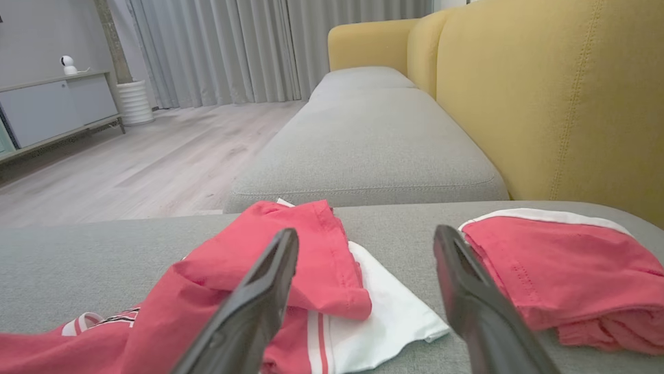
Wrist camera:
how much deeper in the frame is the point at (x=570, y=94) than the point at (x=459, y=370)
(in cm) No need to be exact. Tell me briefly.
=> By about 29cm.
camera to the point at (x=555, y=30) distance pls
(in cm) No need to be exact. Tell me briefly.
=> Depth: 52cm.
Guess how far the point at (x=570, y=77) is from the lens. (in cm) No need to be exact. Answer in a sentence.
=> The depth is 49cm.
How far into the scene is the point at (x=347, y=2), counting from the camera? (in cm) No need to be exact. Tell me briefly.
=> 341cm from the camera.
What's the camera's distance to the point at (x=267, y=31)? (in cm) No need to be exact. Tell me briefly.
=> Close to 358cm.
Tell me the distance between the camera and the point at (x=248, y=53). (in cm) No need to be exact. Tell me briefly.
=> 369cm, roughly.
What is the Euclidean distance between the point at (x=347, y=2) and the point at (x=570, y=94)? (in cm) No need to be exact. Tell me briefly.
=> Estimated: 336cm.
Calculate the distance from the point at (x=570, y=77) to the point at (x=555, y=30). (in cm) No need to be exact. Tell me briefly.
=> Around 9cm.
